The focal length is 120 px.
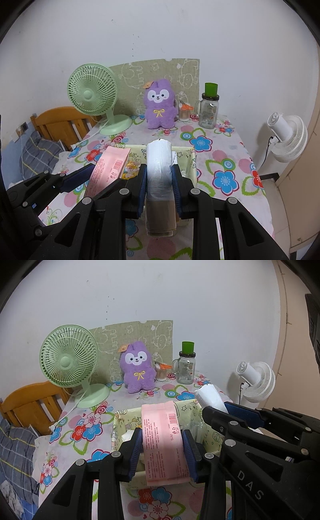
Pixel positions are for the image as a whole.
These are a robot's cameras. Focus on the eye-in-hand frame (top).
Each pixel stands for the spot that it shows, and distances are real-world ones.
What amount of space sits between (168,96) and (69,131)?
77.6 centimetres

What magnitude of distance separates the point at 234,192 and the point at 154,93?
45.8cm

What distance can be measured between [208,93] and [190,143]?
0.668 ft

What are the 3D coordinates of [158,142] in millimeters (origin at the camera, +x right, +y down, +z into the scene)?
(0, 6, 127)

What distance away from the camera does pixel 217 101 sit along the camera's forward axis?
0.43 metres

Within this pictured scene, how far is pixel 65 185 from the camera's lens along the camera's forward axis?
0.321ft

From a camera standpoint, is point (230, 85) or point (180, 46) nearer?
point (180, 46)

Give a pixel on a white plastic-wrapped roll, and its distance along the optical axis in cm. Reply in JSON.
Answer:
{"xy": [159, 160], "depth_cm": 11.7}

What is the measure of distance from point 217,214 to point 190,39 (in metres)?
0.59

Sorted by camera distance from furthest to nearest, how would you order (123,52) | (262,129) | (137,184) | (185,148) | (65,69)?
(262,129), (65,69), (123,52), (185,148), (137,184)

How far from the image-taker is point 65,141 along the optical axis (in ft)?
2.72

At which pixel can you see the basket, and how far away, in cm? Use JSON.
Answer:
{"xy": [191, 158], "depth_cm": 25.3}

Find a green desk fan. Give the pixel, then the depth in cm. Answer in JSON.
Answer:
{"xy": [94, 98], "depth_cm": 38.1}

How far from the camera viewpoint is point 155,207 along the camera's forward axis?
3.74 inches

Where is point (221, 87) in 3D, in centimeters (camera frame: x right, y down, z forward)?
(30.4, -24.3, 50.7)

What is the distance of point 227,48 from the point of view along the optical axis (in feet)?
1.27

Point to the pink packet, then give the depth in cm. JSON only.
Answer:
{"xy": [109, 170], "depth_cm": 13.4}

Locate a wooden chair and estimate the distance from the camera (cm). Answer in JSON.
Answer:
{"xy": [58, 124], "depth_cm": 72.7}

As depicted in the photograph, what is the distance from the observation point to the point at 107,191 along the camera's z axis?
10.1 cm

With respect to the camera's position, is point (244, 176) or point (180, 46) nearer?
point (244, 176)

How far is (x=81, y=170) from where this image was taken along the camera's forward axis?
12.0 centimetres

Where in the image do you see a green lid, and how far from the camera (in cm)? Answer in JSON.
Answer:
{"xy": [211, 90], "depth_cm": 40.9}

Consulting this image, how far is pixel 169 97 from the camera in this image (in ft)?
1.62
